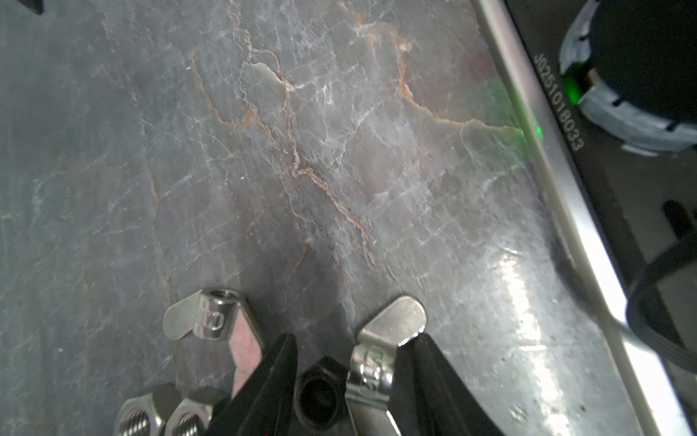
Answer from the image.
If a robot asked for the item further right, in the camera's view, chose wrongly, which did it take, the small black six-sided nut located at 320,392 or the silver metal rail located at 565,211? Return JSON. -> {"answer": "the small black six-sided nut"}
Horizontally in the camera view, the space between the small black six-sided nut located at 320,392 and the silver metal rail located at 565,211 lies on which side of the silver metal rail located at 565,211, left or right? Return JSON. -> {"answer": "left"}
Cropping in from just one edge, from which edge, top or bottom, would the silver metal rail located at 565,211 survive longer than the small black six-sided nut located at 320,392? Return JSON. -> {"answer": "bottom"}
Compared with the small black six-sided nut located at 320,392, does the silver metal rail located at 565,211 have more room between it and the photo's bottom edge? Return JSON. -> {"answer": "yes"}
